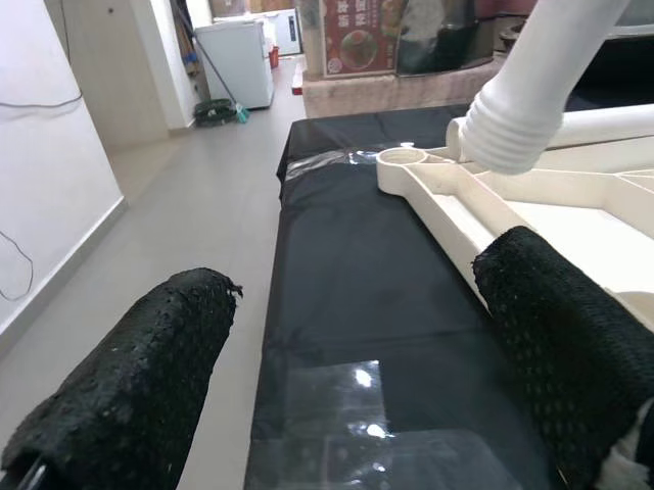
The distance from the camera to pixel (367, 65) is 98.5 cm.
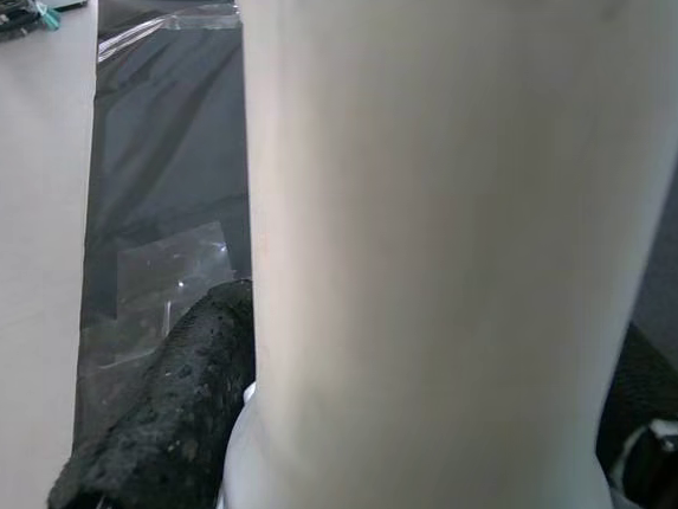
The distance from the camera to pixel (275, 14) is 5.3 cm.
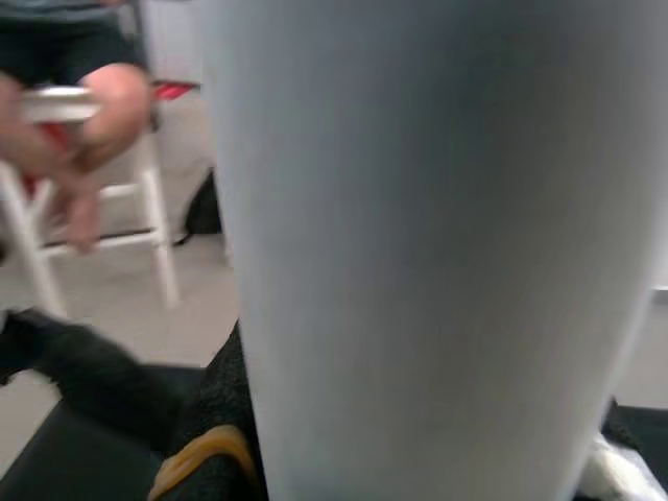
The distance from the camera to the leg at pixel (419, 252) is 4.8 cm.
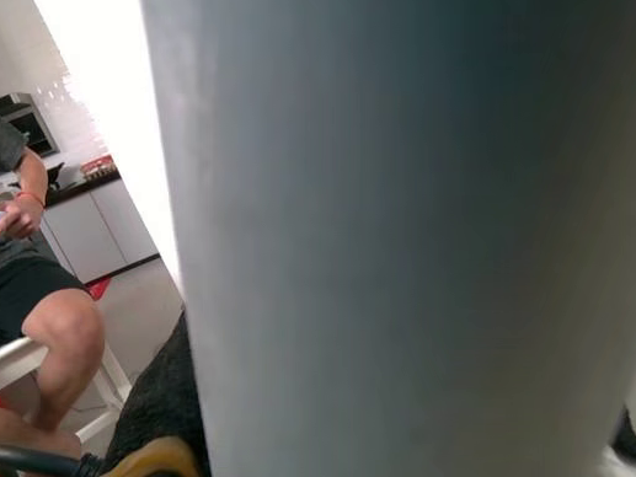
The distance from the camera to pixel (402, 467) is 6.1 cm.
